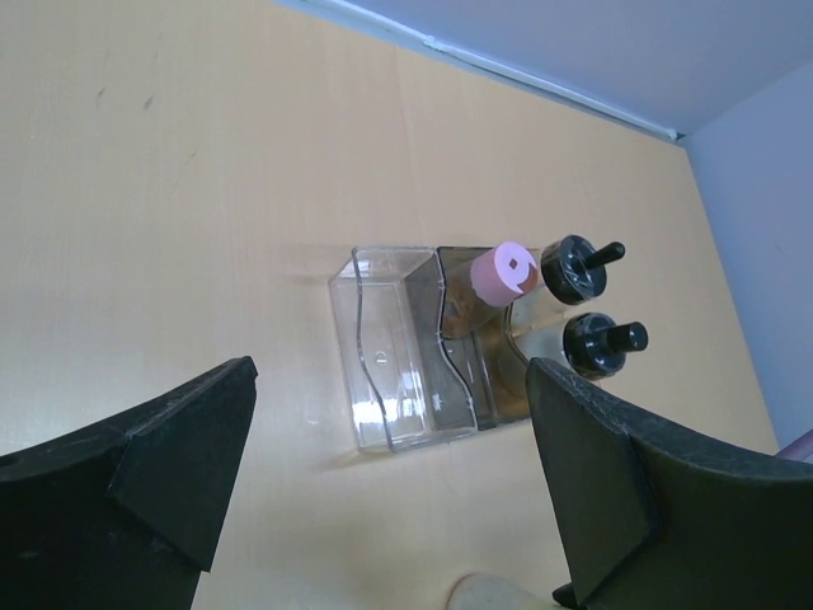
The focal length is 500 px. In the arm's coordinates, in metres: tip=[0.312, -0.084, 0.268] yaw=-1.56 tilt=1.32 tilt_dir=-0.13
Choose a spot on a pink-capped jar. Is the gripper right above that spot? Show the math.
Pink-capped jar: at (484, 285)
Where the gripper would land: (228, 456)
Error right in the picture ≈ 0.169 m
Error up in the picture ≈ 0.135 m
Picture right, in the arm's axes = (cos(yaw), sin(yaw)) = (cos(-1.56), sin(-1.56)) = (0.011, -1.000)
Picture up, in the arm's axes = (-sin(yaw), cos(yaw)) = (1.000, 0.011)
Move = error right × picture right + error up × picture up = 0.169 × (0.011, -1.000) + 0.135 × (1.000, 0.011) = (0.137, -0.168) m
New position = tip + move = (0.312, -0.084) + (0.137, -0.168) = (0.449, -0.252) m
Length of the move = √(0.137² + (-0.168)²) = 0.217 m
Lined up (within 0.02 m)? 0.217 ≥ 0.02, so no
